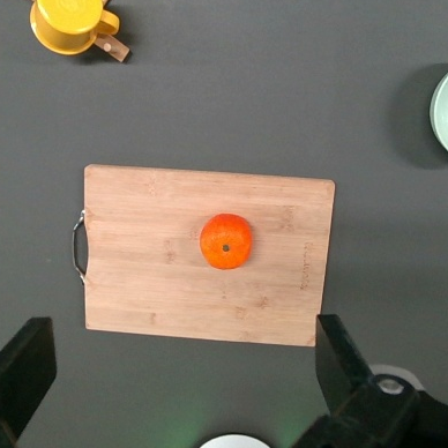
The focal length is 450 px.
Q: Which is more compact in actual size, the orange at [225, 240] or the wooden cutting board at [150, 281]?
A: The orange
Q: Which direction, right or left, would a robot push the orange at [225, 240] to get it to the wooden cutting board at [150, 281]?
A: Left
